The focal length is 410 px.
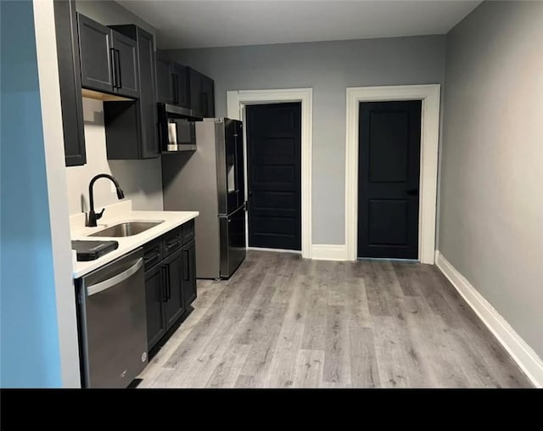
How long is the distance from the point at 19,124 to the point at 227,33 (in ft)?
11.7

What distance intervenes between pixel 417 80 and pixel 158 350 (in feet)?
13.6

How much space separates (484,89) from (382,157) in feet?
5.92

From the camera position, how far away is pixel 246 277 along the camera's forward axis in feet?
15.6

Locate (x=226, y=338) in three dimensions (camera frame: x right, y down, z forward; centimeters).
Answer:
(-34, 95, 321)

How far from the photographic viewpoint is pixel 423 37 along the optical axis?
193 inches

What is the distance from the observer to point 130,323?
7.95 ft

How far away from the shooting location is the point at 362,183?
5.41m

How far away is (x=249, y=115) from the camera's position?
5699 millimetres

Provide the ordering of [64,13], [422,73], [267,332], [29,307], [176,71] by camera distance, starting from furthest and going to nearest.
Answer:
1. [422,73]
2. [176,71]
3. [267,332]
4. [64,13]
5. [29,307]

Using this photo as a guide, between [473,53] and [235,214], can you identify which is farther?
[235,214]

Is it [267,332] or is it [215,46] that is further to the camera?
[215,46]

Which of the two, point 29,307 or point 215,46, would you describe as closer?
point 29,307

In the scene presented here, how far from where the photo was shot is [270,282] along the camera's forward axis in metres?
4.58

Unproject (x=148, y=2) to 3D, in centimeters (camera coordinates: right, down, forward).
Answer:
(-109, -188, 367)

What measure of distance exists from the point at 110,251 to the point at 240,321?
61.2 inches

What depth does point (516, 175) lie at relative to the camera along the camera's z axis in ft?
9.54

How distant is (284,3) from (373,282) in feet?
9.61

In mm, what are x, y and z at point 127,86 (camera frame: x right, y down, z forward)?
(-1086, -971, 3131)

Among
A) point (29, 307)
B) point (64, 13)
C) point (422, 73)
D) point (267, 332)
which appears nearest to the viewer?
point (29, 307)

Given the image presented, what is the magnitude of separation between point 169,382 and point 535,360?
2.28 meters

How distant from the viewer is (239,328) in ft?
11.1

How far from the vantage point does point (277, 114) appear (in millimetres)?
5605
